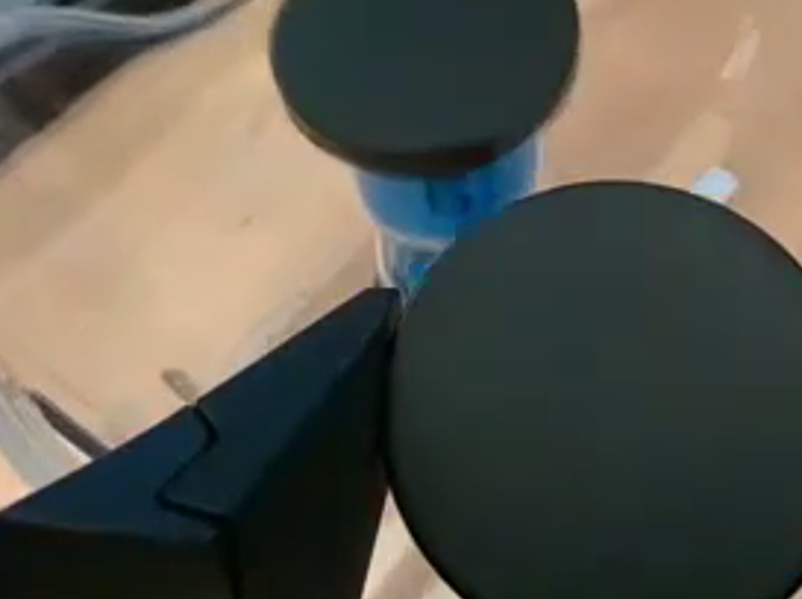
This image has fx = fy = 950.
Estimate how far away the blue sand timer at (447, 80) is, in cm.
14.2
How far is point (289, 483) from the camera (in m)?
0.069
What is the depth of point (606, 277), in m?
0.097
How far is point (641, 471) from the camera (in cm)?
8.8
